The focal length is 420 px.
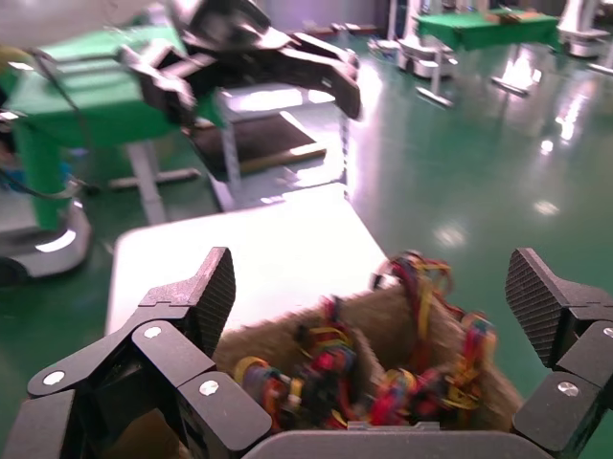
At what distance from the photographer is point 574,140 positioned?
3.051m

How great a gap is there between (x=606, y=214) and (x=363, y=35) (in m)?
4.274

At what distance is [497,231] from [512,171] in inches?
29.54

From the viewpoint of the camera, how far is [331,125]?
3.224 meters

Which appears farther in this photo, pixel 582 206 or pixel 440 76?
pixel 440 76

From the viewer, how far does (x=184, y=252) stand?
3.290 ft

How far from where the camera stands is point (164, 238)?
41.48 inches

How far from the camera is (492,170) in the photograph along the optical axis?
269.2cm

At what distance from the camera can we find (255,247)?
1011 millimetres

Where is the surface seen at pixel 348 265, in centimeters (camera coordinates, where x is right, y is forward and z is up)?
(9.6, 94.4, -8.2)

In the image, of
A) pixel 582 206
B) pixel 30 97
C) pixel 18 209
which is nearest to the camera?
pixel 30 97

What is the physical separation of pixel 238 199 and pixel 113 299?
963 mm

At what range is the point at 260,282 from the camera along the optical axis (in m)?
0.910

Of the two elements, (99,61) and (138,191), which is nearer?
(99,61)

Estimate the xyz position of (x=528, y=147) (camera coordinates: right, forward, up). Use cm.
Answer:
(164.8, 296.8, 61.0)

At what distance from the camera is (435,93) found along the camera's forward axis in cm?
384.9

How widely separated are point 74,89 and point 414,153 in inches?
84.04

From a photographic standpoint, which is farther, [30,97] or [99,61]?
[99,61]

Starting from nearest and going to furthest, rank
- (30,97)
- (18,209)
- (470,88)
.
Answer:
(30,97) < (18,209) < (470,88)

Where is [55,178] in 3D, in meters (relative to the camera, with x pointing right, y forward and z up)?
(-0.783, 1.375, 0.160)

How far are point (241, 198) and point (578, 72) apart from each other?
4691 mm

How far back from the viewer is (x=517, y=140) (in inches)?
121.10

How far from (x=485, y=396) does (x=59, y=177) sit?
142.4 centimetres
